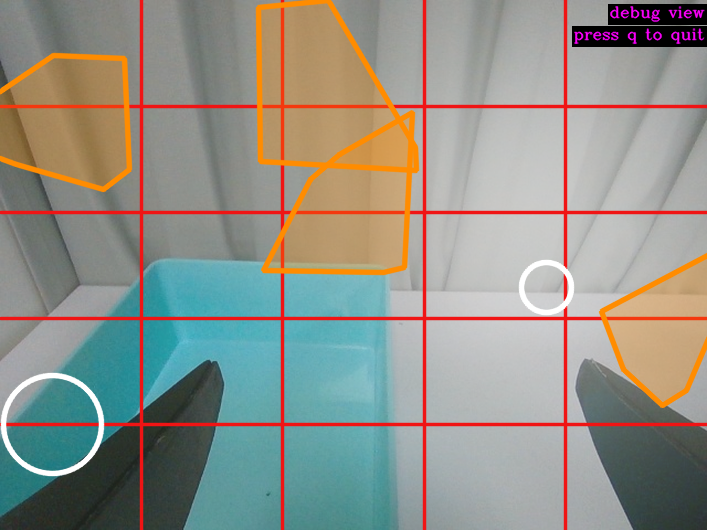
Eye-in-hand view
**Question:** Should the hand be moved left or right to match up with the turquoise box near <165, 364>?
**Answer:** left

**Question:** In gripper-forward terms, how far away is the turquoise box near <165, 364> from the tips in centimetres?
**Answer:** 27.7 centimeters

